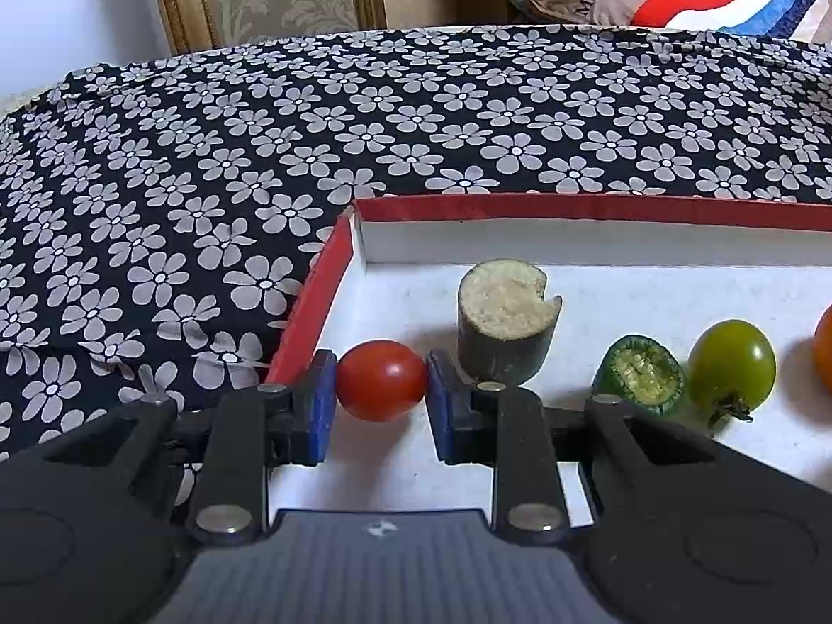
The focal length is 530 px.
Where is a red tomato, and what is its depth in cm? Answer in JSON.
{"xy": [383, 379], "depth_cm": 13.3}
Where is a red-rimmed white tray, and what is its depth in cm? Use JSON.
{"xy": [634, 209], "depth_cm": 20.1}
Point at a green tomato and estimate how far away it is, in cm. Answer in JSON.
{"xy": [731, 363], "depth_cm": 14.2}
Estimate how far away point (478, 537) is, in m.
0.06
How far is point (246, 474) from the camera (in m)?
0.07
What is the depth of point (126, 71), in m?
0.51
